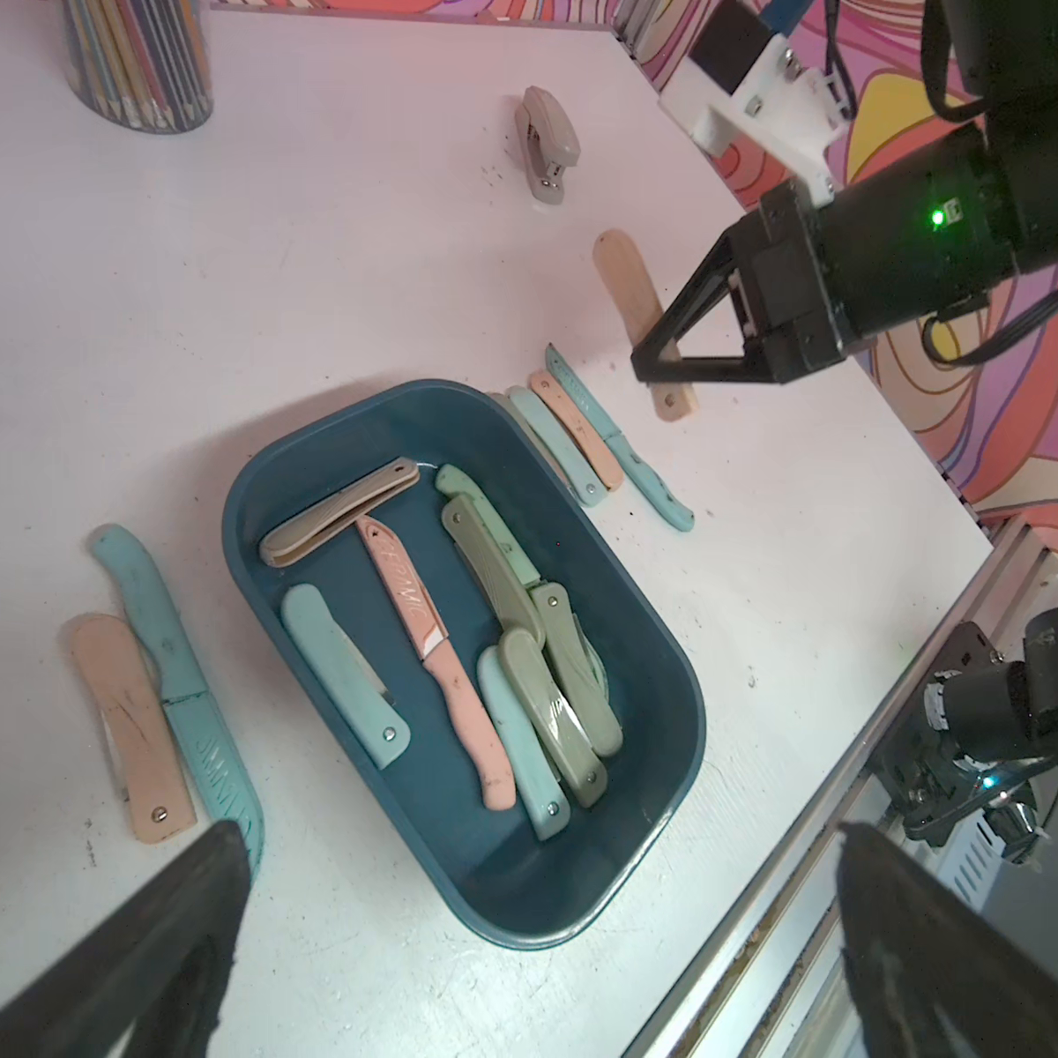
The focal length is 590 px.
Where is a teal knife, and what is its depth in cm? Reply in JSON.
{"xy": [171, 677], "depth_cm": 26.5}
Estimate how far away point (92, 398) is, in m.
0.308
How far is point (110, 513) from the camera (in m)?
0.290
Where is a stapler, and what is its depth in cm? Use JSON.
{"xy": [546, 142], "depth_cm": 50.8}
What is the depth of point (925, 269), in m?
0.217
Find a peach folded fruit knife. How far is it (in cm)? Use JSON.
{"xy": [629, 274], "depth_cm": 30.8}
